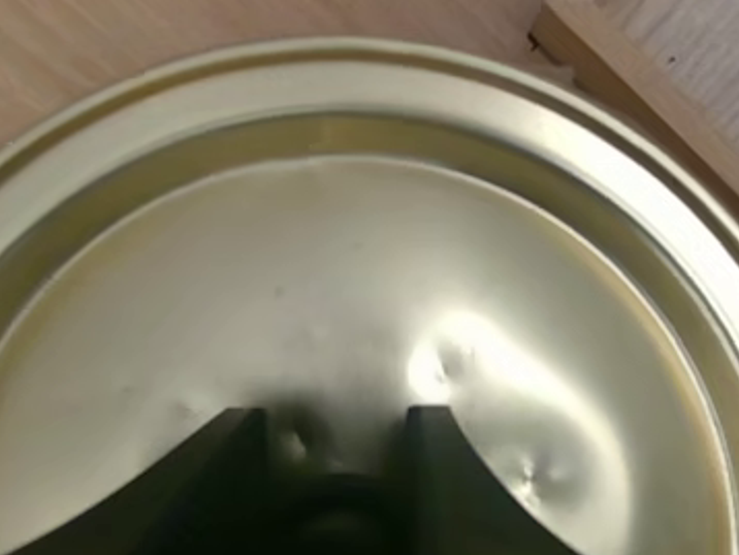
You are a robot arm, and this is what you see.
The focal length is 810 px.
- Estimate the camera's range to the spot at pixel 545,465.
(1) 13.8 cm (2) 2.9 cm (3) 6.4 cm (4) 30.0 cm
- (1)
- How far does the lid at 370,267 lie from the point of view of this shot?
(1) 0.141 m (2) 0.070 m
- (1)
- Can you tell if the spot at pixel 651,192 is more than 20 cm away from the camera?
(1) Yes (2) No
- (2)
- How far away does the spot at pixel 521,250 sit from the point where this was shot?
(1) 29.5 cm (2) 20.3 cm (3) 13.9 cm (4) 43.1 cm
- (3)
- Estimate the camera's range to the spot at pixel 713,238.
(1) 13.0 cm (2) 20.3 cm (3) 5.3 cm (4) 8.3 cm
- (1)
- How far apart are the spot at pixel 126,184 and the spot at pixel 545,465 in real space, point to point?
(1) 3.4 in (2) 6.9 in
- (1)
